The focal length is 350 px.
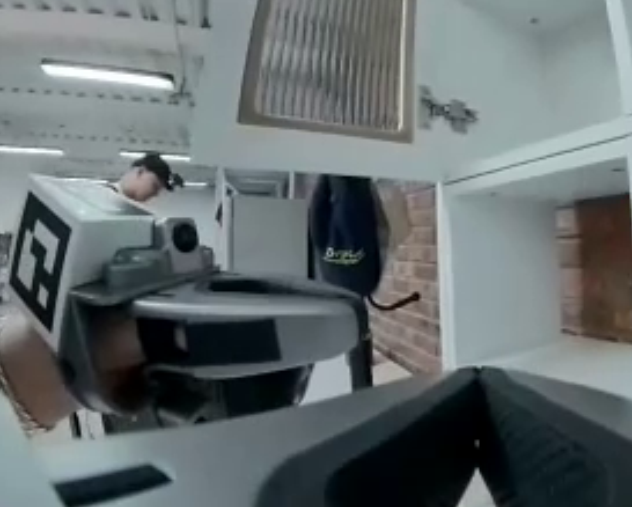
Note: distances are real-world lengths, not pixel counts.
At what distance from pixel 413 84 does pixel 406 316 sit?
954mm

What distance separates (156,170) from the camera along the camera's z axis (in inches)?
74.56

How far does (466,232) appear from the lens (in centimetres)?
43.8

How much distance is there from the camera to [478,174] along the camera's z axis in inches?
14.52

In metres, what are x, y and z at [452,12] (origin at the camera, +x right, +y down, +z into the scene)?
(0.181, -0.373, 0.434)

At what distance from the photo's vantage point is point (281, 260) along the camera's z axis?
2.54m

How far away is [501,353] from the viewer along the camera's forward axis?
0.46 meters

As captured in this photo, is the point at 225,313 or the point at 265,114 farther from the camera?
the point at 265,114

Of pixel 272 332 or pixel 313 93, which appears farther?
pixel 313 93

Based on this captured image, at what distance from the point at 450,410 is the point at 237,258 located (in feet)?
8.00

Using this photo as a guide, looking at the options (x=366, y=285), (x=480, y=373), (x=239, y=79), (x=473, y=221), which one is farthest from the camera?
(x=366, y=285)

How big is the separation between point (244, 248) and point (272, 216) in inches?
11.10

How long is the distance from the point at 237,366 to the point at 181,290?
5.0 cm

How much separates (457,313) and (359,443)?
405mm

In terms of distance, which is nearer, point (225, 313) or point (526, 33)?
point (225, 313)

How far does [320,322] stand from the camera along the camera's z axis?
16.6 centimetres

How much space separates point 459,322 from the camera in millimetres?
437

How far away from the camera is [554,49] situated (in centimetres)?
45.3

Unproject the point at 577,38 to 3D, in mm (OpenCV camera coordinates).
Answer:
(414, -371, 403)

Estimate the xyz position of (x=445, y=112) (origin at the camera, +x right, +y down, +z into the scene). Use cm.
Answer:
(16.8, -19.6, 43.5)

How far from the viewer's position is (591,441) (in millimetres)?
55

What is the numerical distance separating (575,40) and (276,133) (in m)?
0.52

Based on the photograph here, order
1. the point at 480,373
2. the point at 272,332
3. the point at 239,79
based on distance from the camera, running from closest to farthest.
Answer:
the point at 480,373
the point at 272,332
the point at 239,79
